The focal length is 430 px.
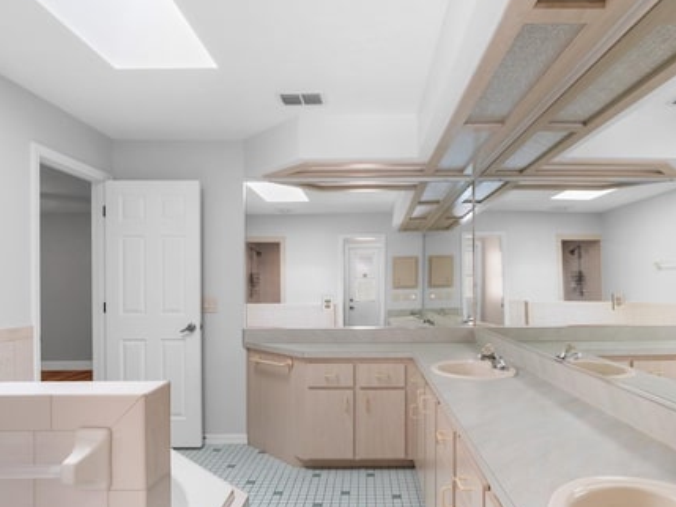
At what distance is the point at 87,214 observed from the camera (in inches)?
268

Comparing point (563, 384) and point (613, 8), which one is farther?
point (563, 384)

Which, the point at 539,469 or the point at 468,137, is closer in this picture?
the point at 539,469

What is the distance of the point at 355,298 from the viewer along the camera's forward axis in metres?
3.42

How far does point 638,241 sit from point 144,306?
3.26 metres

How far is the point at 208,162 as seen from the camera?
3582mm

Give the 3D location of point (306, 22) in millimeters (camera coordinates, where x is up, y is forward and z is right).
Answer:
(1042, 2048, -130)

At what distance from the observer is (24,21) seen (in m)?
2.13

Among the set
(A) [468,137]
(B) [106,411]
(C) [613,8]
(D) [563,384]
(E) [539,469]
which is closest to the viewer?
(B) [106,411]

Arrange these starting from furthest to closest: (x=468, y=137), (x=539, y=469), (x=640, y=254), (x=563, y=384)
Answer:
(x=468, y=137) > (x=563, y=384) > (x=640, y=254) > (x=539, y=469)

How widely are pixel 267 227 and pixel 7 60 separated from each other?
68.8 inches

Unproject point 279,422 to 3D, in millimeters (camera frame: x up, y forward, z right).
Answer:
(-1256, 3100, -416)

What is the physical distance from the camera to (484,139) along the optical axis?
89.7 inches

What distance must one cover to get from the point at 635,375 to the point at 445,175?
2017mm

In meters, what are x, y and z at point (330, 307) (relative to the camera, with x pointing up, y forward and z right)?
(-0.45, 3.42, -0.05)

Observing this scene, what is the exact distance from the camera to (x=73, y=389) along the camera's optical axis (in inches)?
32.7

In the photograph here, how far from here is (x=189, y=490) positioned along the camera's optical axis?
69.4 inches

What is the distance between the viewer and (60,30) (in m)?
2.21

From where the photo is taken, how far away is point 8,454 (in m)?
0.81

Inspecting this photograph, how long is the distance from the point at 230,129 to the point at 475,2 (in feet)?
7.45

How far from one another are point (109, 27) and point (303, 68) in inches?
39.3

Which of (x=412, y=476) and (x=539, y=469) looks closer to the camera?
(x=539, y=469)

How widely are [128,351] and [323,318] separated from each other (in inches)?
59.7
